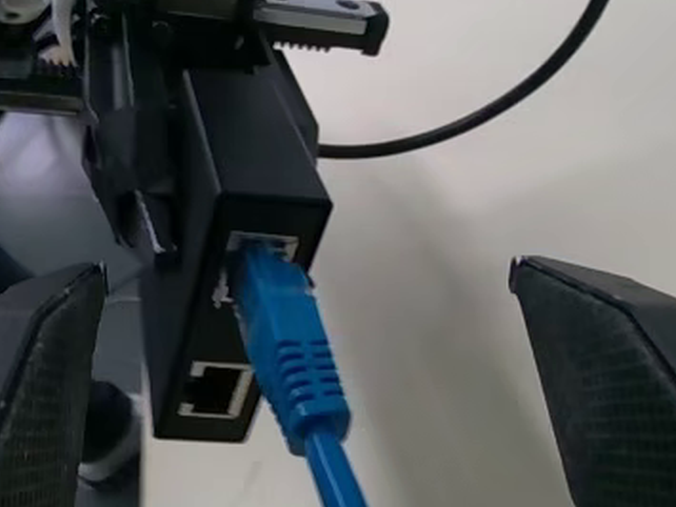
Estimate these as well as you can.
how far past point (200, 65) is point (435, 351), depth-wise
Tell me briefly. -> 12.1cm, approximately.
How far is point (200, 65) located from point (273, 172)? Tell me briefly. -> Roughly 4.9cm in a straight line.
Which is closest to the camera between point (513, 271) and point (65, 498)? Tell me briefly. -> Point (65, 498).
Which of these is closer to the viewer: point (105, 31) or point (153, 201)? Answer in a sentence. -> It looks like point (153, 201) is nearer.
